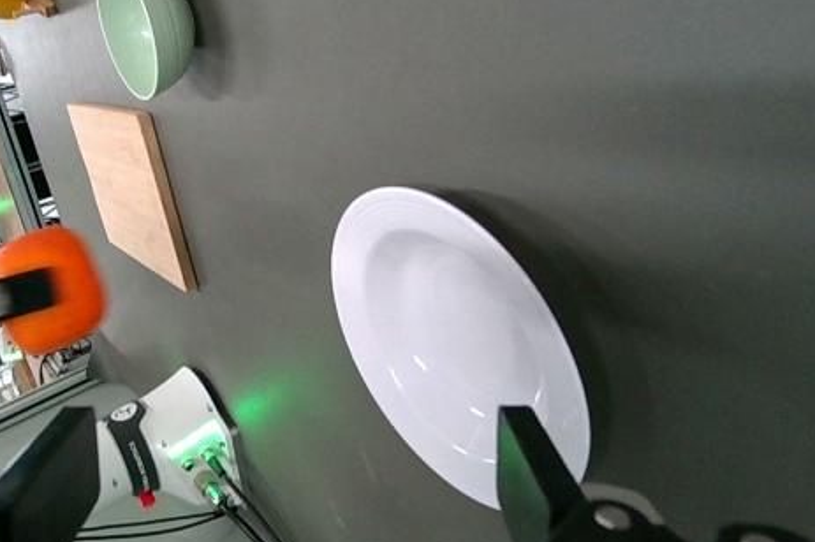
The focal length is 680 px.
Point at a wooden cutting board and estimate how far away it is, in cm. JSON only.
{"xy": [118, 143], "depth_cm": 90.2}
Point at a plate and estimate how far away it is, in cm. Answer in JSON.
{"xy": [451, 331], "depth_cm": 45.1}
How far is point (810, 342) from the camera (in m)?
0.274
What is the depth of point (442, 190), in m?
0.428
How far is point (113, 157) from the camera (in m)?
0.948
